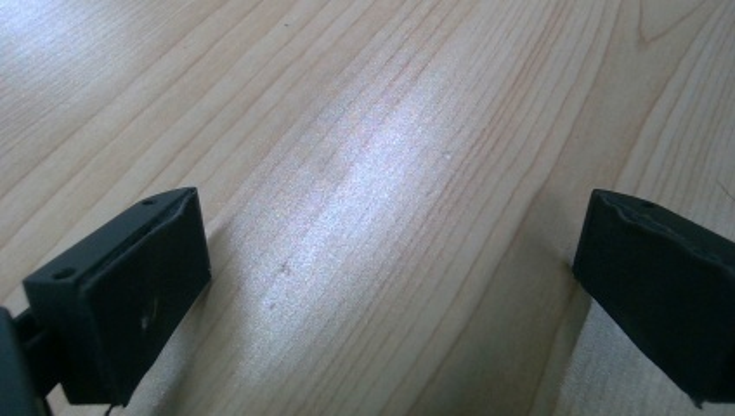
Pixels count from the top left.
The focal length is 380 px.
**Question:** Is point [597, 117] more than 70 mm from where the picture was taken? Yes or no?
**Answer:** yes

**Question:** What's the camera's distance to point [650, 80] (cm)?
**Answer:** approx. 12.1 cm

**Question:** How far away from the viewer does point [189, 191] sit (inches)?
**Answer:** approx. 3.2 in

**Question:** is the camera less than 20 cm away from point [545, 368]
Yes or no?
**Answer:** yes

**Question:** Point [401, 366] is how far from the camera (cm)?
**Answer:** approx. 8.8 cm

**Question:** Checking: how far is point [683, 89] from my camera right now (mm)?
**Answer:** approx. 120 mm

